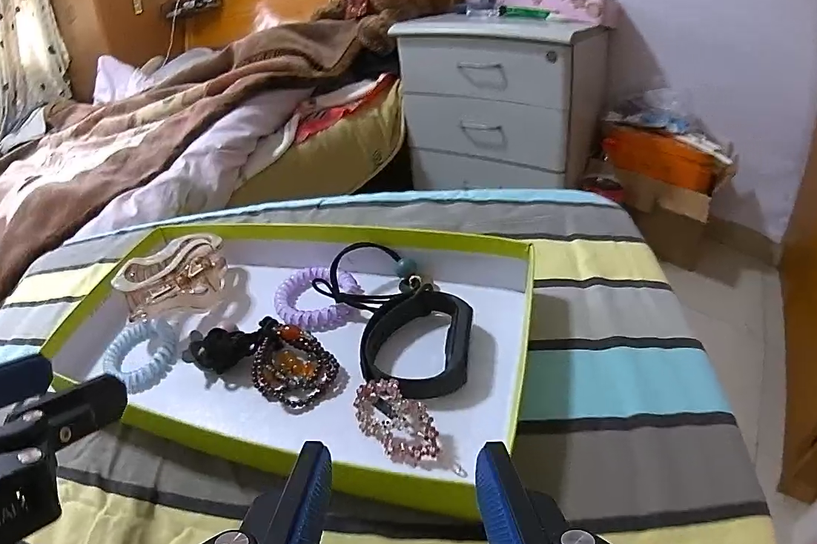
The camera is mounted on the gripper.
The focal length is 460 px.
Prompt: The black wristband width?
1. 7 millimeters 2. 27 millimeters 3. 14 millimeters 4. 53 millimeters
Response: 4.

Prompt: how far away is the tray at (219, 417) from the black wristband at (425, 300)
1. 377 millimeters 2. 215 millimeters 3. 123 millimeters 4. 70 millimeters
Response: 3.

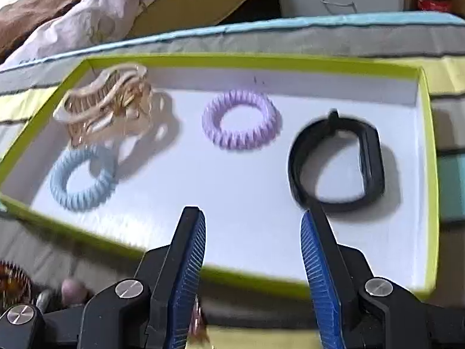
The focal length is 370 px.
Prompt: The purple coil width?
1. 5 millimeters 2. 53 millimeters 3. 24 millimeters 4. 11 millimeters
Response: 2.

